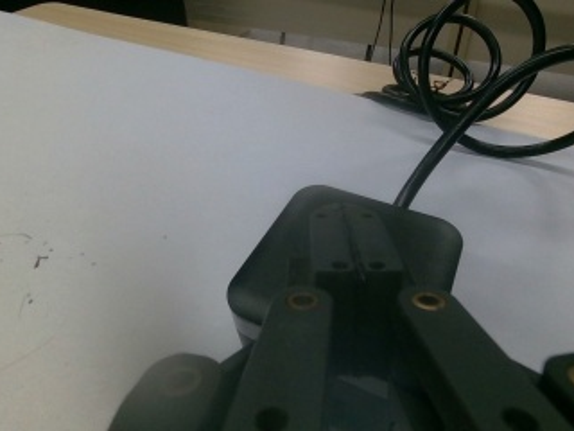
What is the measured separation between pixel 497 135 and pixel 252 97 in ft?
0.584

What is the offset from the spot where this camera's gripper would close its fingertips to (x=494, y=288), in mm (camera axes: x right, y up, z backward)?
(80, -27, -60)

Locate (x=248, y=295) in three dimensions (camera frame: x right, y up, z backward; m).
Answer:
(-0.009, -0.020, -0.098)

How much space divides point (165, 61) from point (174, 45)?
0.078 meters

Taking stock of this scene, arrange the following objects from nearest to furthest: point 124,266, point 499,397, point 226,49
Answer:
point 499,397 → point 124,266 → point 226,49

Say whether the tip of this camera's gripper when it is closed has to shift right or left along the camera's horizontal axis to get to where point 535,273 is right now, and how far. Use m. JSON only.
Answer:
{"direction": "right", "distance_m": 0.101}

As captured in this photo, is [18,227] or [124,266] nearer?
[124,266]

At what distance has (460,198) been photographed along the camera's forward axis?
0.693 ft

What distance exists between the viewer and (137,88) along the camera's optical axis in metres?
0.325

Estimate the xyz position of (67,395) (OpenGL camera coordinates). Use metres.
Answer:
(-0.084, -0.069, -0.153)

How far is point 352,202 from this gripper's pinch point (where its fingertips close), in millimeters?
15

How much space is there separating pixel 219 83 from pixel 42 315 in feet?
0.711

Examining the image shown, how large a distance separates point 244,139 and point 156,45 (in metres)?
0.235

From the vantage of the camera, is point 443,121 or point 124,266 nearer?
point 124,266

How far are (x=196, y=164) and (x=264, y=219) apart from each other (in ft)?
0.228

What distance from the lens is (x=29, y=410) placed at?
0.493 feet

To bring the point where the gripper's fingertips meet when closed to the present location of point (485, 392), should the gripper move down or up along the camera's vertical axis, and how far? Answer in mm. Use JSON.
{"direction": "down", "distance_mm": 16}

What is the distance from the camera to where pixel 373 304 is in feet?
0.253

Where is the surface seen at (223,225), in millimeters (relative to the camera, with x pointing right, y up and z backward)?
(-34, -5, -210)

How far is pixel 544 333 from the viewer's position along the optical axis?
0.155 metres

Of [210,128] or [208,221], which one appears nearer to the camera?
[208,221]

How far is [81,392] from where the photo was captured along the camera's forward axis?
15.4 centimetres

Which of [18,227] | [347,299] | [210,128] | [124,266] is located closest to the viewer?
[347,299]

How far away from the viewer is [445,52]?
29.8 centimetres

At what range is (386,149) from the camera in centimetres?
24.6

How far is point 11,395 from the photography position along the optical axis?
15.5 centimetres

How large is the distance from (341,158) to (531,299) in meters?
0.128
